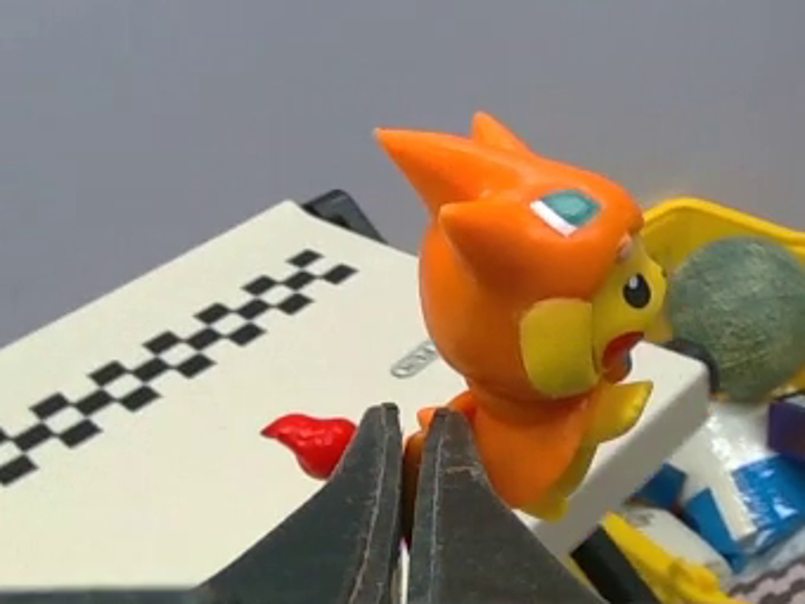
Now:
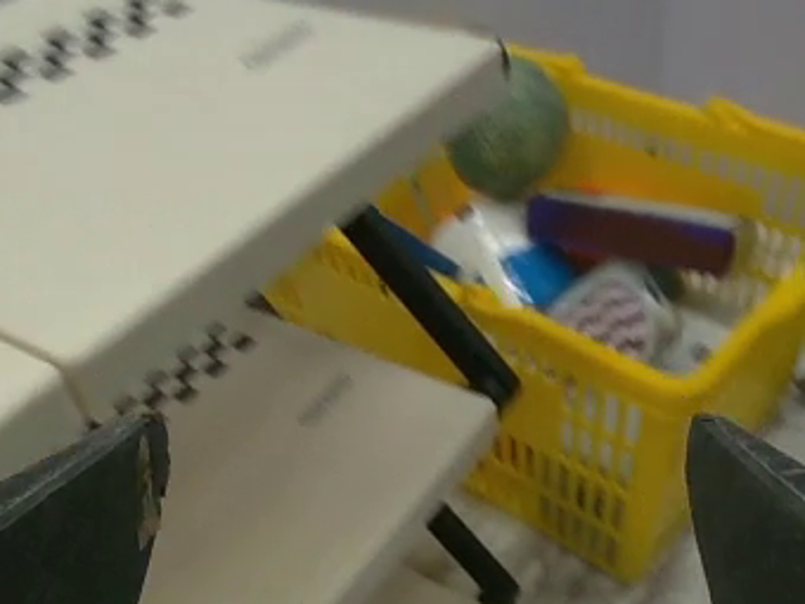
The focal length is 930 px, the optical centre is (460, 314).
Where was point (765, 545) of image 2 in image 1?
on the gripper
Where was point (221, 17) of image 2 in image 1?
[383, 291]
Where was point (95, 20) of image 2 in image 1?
[253, 287]
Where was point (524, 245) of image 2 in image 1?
[763, 455]
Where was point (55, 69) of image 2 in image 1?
[195, 358]
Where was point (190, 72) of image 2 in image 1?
[331, 377]
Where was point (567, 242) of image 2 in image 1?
out of view
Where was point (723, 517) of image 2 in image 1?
on the gripper
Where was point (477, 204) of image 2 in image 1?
[709, 408]
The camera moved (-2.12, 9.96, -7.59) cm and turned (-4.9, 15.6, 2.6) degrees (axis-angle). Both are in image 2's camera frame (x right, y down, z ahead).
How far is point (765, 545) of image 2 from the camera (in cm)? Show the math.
Same point in image 1: it moves with the camera, so can't triangulate
Depth by eye ≈ 10.9 cm
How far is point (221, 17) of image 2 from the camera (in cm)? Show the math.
Same point in image 1: (383, 291)
Lens distortion: small
With the camera's turn undone = (383, 291) rotated by (4.9, -15.6, -2.6) degrees = (111, 216)
Shift in y = 216 - 17 = 199 px
Pixels from centre = 216 - 314 = -98 px
Depth = (focal length * move down - pixels from centre * move ahead) / shift = (930 * 9.96 - (-98) * (-7.59)) / 199 = (9262.8 - 743.82) / 199 = 8518.98 / 199 = 42.8 cm
